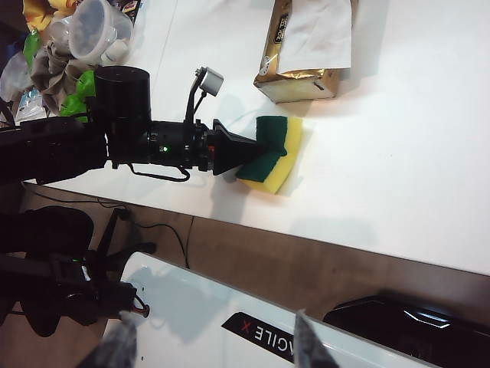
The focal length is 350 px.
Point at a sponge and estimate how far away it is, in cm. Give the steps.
Position in the image: (264, 174)
Edge pixels: (257, 188), (284, 116)
Span in pixels = sqrt((284 - 257)^2 + (188 - 116)^2) = 77 px
Actual span: about 9.9 cm
Depth = focal length * actual span / span in pixels = 350 * 9.9 / 77 = 45.0 cm
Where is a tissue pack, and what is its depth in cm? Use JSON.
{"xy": [300, 84], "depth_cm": 42.0}
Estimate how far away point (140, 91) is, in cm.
39.3
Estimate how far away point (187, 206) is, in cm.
56.9
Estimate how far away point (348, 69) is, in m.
0.430
